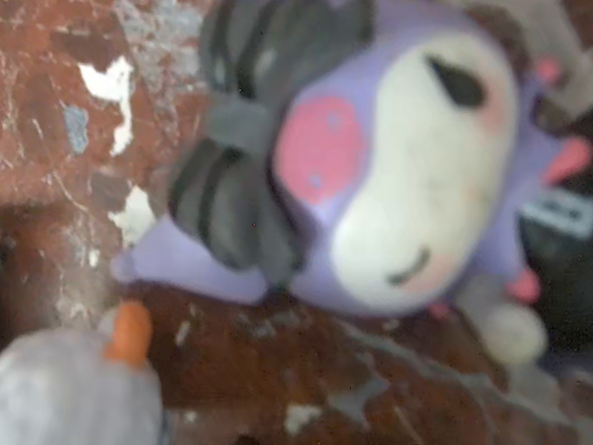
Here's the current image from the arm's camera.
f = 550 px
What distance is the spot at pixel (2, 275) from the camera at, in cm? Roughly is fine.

The spot at pixel (2, 275) lies at roughly 10 cm from the camera.

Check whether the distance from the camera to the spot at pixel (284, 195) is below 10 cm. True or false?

True

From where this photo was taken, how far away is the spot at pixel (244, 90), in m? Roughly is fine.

From the viewpoint of this photo, the spot at pixel (244, 90) is 0.06 m away.

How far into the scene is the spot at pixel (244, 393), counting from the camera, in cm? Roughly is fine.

Seen from the camera, the spot at pixel (244, 393) lies at a depth of 10 cm.

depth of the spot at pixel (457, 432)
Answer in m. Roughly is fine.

Seen from the camera, the spot at pixel (457, 432) lies at a depth of 0.10 m.

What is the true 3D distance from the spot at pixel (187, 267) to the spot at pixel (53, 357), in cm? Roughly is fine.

Between the spot at pixel (187, 267) and the spot at pixel (53, 357), the distance is 2 cm.

